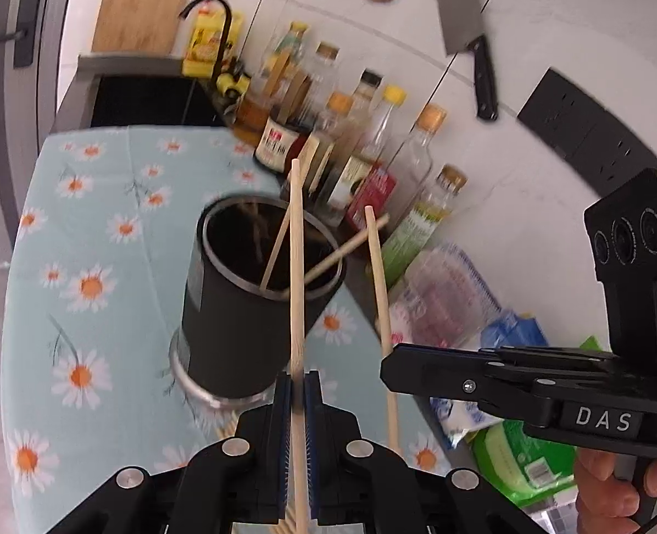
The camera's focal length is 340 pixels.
* **the surface at (187, 483) distance from lens:** 2.3 inches
* **the surface at (187, 483)–the surface at (318, 333) distance:** 13.5 inches
* **the surface at (318, 333) or the tabletop @ (40, 315) farther away:** the surface at (318, 333)
* **3D dist the black holder cup @ (244, 315) to the surface at (176, 337):** 6.1 inches
* **lens-to-black holder cup @ (244, 315) distance:** 8.0 inches
* **distance from camera to the surface at (195, 480):** 2.3 inches
